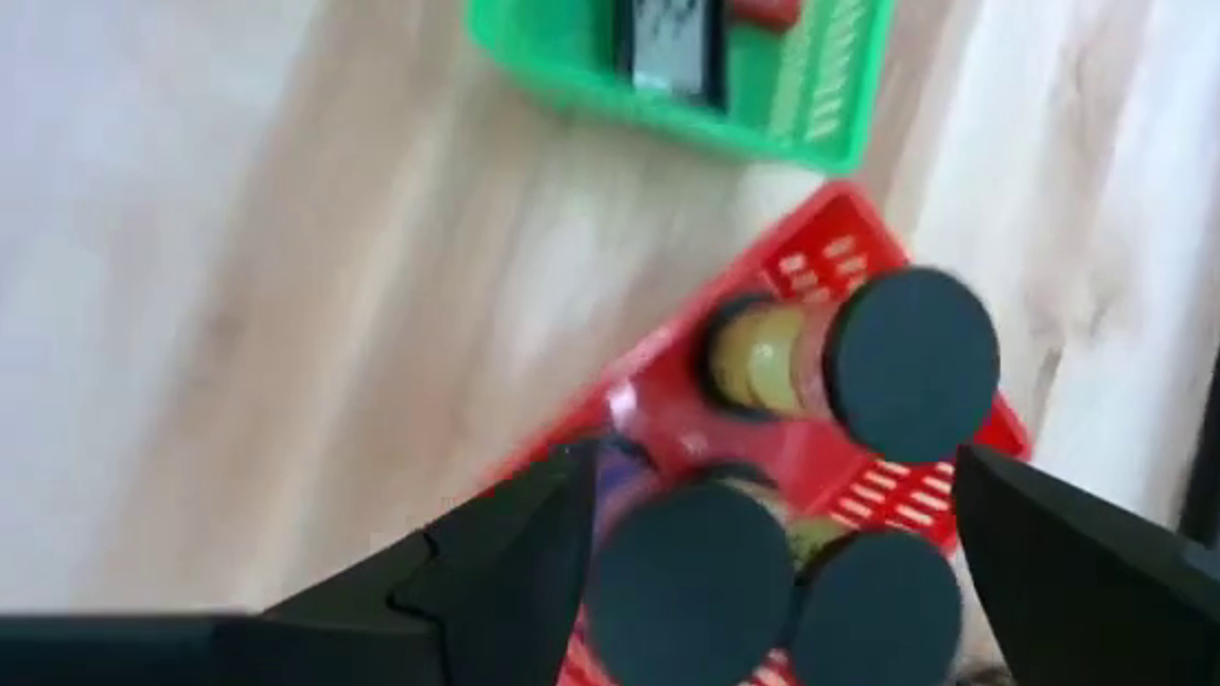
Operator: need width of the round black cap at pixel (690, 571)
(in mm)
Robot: 44mm
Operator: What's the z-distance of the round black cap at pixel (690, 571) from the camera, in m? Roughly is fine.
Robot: 0.14m
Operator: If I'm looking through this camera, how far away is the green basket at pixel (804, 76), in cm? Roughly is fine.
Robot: 24cm
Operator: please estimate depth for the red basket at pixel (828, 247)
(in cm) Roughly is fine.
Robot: 23cm
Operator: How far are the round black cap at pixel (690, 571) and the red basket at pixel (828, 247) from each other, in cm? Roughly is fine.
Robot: 12cm
